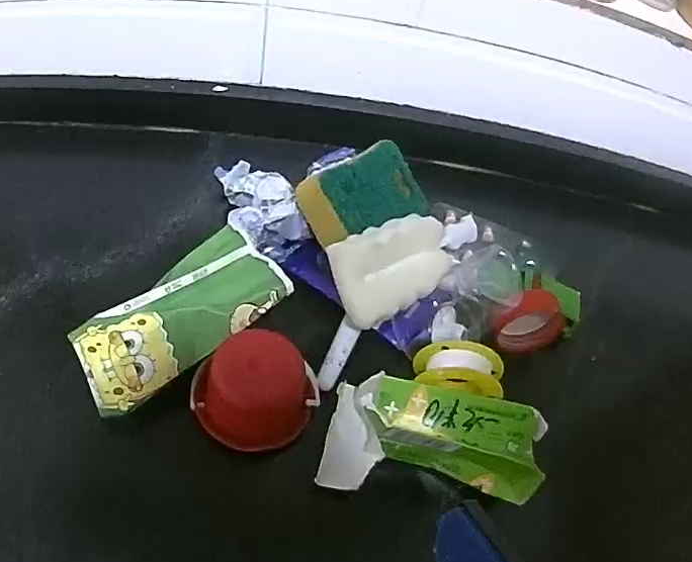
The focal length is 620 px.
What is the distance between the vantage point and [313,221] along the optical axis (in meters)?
0.40

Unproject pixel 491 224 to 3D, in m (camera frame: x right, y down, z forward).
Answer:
(0.108, -0.042, 0.449)

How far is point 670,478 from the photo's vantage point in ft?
1.28

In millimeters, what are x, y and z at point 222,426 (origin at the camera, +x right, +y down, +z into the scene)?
(-66, 79, 326)

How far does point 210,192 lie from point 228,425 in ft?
0.66

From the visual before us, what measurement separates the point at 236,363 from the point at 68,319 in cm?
12.7

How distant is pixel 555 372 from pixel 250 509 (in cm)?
23.4

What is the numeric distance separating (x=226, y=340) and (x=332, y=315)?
0.09m

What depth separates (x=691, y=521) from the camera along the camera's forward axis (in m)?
0.38

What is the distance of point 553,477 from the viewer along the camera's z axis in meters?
0.37

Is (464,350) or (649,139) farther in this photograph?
(649,139)

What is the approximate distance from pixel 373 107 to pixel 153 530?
0.36 m

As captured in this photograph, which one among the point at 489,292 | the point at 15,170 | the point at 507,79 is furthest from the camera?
the point at 507,79

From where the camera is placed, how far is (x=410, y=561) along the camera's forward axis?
32.2 centimetres

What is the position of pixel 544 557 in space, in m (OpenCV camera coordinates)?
(0.130, 0.160, 0.339)

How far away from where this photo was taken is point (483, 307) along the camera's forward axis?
40.0 centimetres

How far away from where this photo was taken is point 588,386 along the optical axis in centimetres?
42.2

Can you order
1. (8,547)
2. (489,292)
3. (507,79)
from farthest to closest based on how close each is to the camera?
(507,79) → (489,292) → (8,547)

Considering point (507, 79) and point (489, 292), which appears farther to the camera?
point (507, 79)

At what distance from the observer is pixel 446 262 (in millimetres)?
390

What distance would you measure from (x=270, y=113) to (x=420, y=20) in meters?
0.14

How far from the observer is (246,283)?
1.150 feet

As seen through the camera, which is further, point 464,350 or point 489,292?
point 489,292
